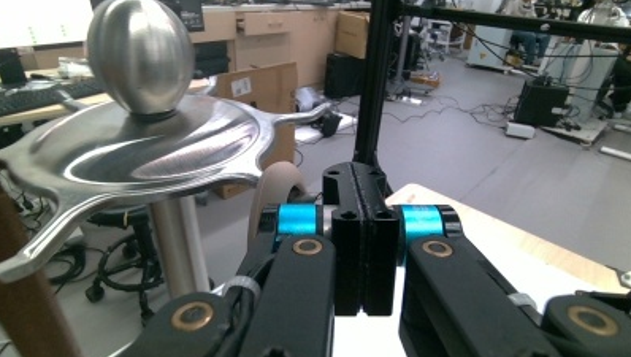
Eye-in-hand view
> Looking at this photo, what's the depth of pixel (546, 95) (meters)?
about 2.72 m
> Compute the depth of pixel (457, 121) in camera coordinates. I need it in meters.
about 3.08 m
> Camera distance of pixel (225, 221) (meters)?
about 1.72 m
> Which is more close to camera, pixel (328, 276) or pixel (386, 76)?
pixel (328, 276)
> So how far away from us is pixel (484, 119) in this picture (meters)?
about 3.14 m
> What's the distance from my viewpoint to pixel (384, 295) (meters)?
about 0.09 m
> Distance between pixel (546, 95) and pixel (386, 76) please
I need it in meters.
about 1.99 m
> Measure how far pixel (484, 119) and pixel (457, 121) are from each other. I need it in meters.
about 0.28 m
